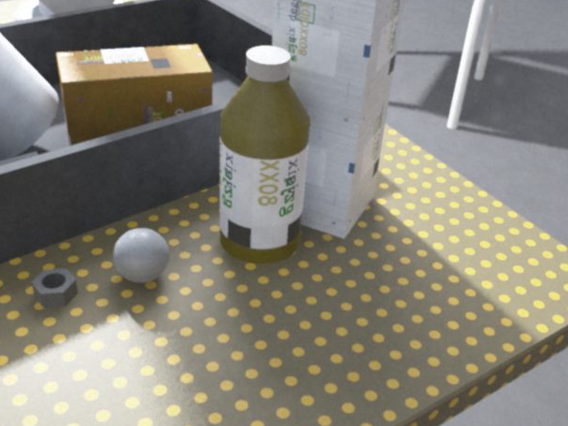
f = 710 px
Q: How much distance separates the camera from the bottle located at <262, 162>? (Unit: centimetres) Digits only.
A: 50.3
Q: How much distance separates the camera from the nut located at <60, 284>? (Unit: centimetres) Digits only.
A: 52.3
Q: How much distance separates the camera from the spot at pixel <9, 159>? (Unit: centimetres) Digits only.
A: 60.9
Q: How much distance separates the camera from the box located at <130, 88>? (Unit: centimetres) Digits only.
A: 63.4
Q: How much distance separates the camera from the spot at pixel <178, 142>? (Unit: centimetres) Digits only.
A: 59.2
